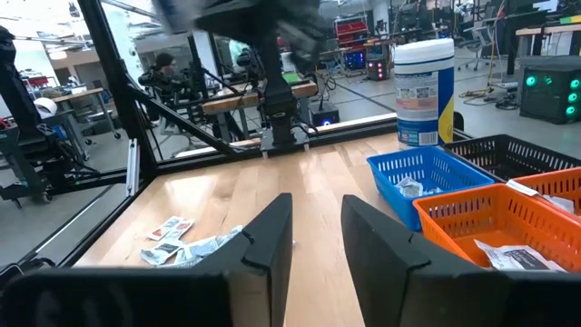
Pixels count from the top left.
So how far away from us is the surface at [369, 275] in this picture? 3.1 inches
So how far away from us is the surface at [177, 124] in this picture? 28.3 inches
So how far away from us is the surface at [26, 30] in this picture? 138.0 inches
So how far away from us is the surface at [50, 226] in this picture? 80.4 inches
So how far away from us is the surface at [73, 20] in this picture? 149.7 inches
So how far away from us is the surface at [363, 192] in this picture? 20.1 inches
